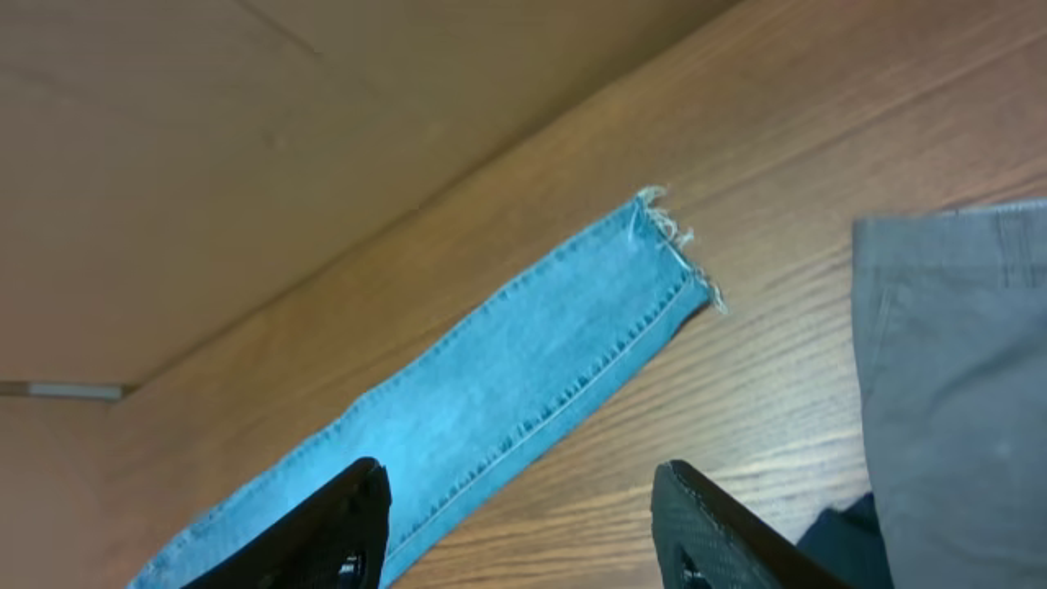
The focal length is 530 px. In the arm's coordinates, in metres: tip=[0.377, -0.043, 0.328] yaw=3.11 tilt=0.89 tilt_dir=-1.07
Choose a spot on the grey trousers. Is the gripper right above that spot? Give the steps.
Grey trousers: at (951, 269)
Going straight down, the gripper lands at: (778, 470)
Gap right in the image ≈ 0.119 m
Gap up in the image ≈ 0.124 m
Image right, in the arm's axes = (cos(yaw), sin(yaw)) = (cos(3.11), sin(3.11)) = (-1.000, 0.032)
Image up, in the arm's axes = (-sin(yaw), cos(yaw)) = (-0.032, -1.000)
Move = gap right × image right + gap up × image up = 0.119 × (-1.000, 0.032) + 0.124 × (-0.032, -1.000) = (-0.123, -0.120) m
Goal = tip + move = (0.377, -0.043) + (-0.123, -0.120) = (0.254, -0.163) m
Distance to move = √((-0.123)² + (-0.120)²) = 0.172 m
Lined up (within 0.02 m)? 0.172 ≥ 0.02, so no
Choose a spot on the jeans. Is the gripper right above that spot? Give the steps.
Jeans: at (517, 375)
Going straight down, the gripper lands at: (778, 470)
Gap right in the image ≈ -0.219 m
Gap up in the image ≈ 0.084 m
Image right, in the arm's axes = (cos(yaw), sin(yaw)) = (cos(3.11), sin(3.11)) = (-1.000, 0.032)
Image up, in the arm's axes = (-sin(yaw), cos(yaw)) = (-0.032, -1.000)
Move = gap right × image right + gap up × image up = -0.219 × (-1.000, 0.032) + 0.084 × (-0.032, -1.000) = (0.216, -0.091) m
Goal = tip + move = (0.377, -0.043) + (0.216, -0.091) = (0.593, -0.134) m
Distance to move = √(0.216² + (-0.091)²) = 0.234 m
Lined up (within 0.02 m)? 0.234 ≥ 0.02, so no
